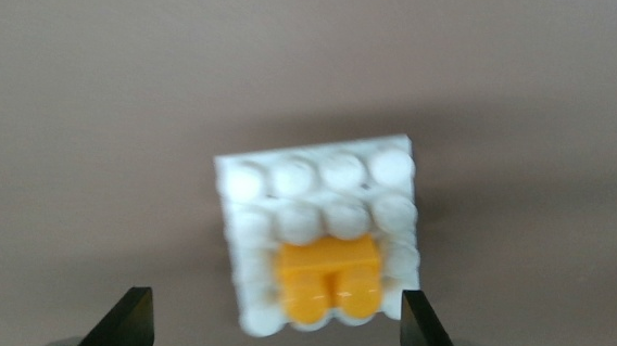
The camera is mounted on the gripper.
Lengthwise, the yellow block located at (327, 273) comes in at around 60 millimeters.
For the yellow block located at (327, 273), the width is 42 millimeters.
